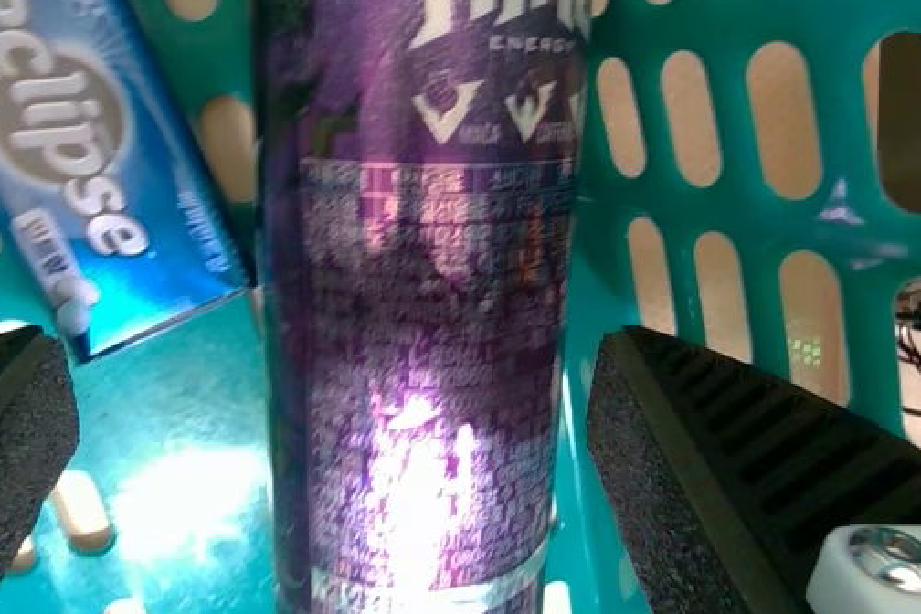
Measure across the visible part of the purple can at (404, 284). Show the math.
Actual span ≈ 5.2 cm
Endpoints: (262, 284), (567, 284)
Span in the image = 567 - 262 = 305 px
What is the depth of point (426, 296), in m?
0.107
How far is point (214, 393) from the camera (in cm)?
16.5
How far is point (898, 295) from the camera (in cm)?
9.5
